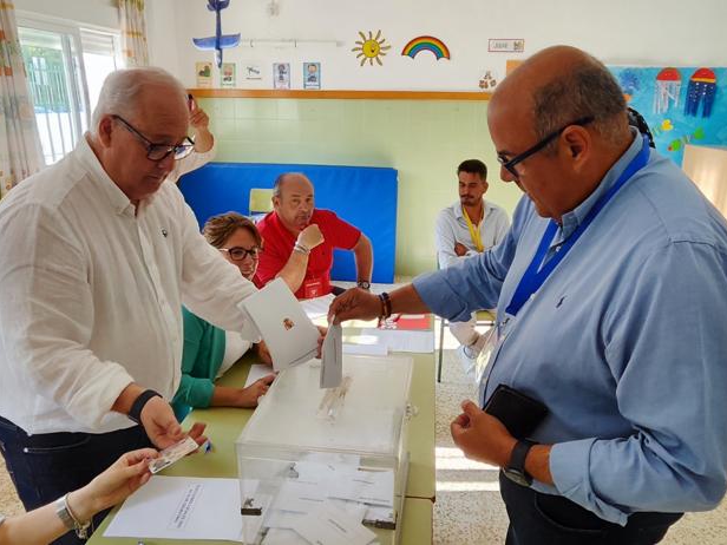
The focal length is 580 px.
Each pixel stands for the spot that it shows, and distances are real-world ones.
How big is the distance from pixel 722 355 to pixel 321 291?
268 centimetres

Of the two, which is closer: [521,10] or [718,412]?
[718,412]

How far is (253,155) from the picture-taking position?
5.80 m

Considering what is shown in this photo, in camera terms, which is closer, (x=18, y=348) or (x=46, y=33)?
(x=18, y=348)

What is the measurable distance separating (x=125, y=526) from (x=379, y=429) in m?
0.64

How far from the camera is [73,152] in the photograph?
1392 mm

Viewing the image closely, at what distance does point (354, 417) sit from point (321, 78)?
4818 mm

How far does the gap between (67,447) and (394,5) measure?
4.85 metres

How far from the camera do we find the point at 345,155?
224 inches

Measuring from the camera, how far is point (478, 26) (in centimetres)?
522

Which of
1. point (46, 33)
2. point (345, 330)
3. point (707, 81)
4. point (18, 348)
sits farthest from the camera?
point (707, 81)

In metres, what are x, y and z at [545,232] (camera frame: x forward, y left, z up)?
(1.30, -0.42, 0.09)

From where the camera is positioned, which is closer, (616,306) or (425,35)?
(616,306)

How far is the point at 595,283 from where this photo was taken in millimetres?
1010

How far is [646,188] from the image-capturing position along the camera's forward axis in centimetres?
102

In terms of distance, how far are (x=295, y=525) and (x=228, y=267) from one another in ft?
3.03

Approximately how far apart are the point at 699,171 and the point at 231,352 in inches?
185

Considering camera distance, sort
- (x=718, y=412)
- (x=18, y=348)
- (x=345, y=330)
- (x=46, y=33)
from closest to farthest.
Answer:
1. (x=718, y=412)
2. (x=18, y=348)
3. (x=345, y=330)
4. (x=46, y=33)

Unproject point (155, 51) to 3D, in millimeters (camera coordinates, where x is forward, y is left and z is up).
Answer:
(5381, 1933, 2056)

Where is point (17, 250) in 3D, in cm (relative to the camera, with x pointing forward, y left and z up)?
(125, 74, 5)

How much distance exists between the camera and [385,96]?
5.46 meters

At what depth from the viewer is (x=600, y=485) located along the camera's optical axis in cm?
97

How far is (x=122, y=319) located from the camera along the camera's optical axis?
1436mm
